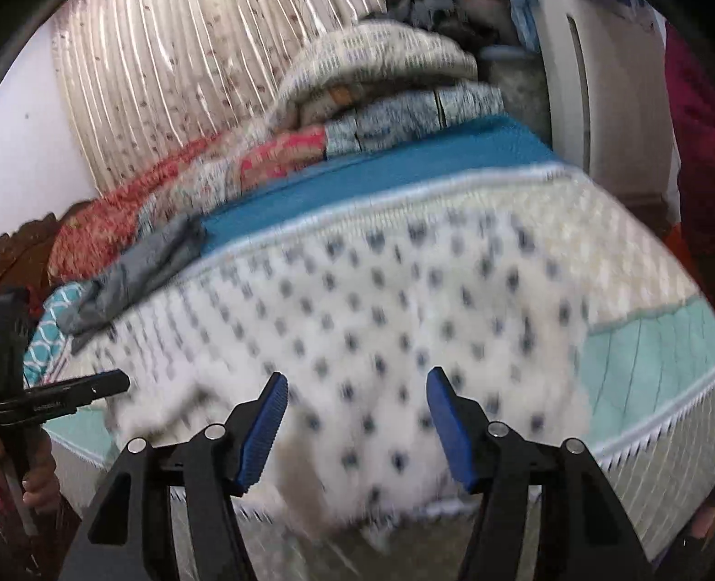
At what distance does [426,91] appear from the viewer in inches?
22.18

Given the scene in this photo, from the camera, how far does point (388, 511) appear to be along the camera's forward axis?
0.111 m

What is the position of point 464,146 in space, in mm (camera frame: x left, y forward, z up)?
(-222, 498, 301)

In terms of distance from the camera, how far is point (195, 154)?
1.031m

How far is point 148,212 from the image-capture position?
744 mm

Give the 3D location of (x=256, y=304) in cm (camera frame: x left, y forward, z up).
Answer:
(6.9, 18.4, -0.9)

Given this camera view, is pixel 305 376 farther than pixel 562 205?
No

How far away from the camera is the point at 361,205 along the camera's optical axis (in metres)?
0.404

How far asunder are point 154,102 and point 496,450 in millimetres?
1785

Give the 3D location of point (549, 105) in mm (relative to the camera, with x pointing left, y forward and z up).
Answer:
(-485, 470, 477)

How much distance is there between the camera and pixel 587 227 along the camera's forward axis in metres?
0.243

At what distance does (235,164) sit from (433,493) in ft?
2.721

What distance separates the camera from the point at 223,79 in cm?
96.3

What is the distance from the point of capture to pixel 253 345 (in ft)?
0.556

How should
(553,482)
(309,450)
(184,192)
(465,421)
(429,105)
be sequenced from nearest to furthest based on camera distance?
(553,482) → (465,421) → (309,450) → (429,105) → (184,192)

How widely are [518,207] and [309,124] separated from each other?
62.5cm

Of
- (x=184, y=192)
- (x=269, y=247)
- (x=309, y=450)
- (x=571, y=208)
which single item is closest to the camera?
(x=309, y=450)

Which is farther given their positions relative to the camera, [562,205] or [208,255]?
[208,255]

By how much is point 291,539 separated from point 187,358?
14.9 centimetres

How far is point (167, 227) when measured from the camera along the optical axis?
50.4cm

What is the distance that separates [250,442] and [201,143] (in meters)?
1.431

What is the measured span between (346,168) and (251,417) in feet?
1.972
